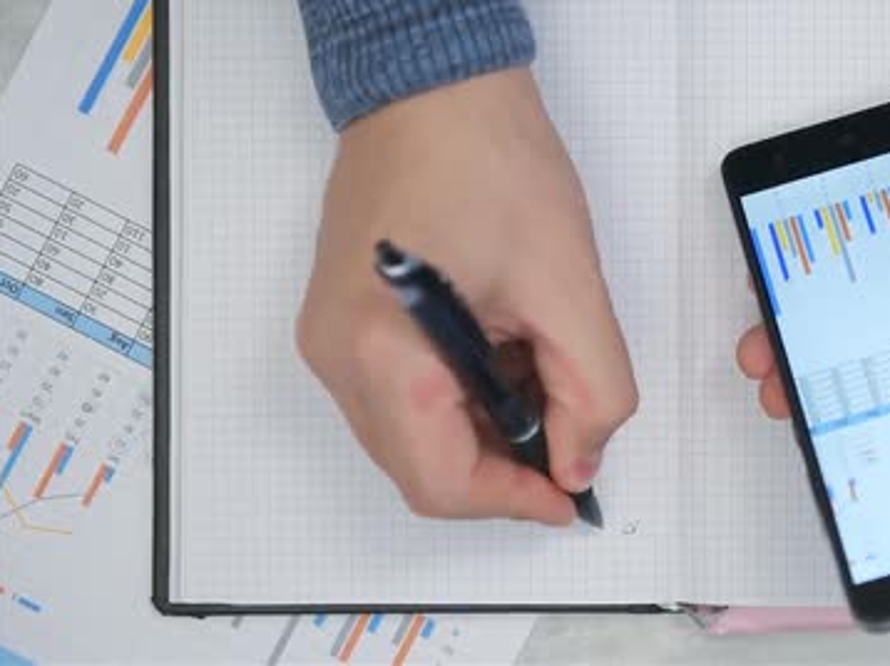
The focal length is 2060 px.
(1) Which is nearer to us in this shot, the open notebook at 662,239 or the black pen?
Solution: The black pen
(2) Give your best guess for how wide the black pen is.
Solution: 1.1 cm
(3) How long would a straight line from the open notebook at 662,239 to the black pen at 473,361 be?
Solution: 10.6 cm
